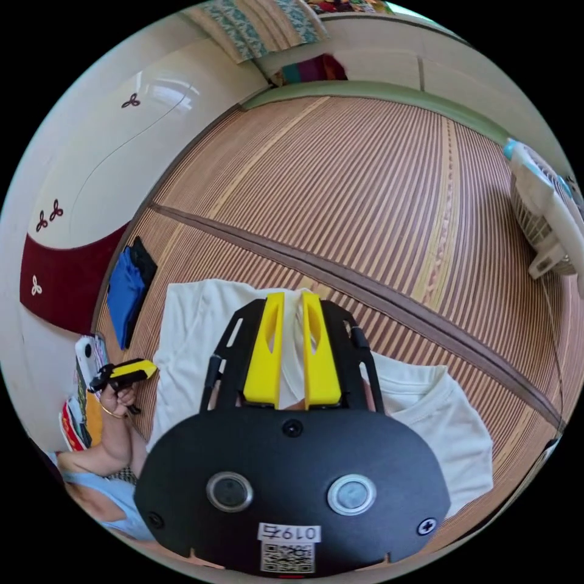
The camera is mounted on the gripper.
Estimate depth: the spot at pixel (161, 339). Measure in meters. 0.367 meters.
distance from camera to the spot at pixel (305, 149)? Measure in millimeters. Depth: 355 millimeters.
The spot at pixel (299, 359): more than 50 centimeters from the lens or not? No
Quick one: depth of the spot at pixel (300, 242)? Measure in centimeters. 28.4 centimeters, roughly.
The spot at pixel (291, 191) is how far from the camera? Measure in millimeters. 326 millimeters, roughly.
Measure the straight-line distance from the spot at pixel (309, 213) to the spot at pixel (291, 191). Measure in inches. 3.4 inches
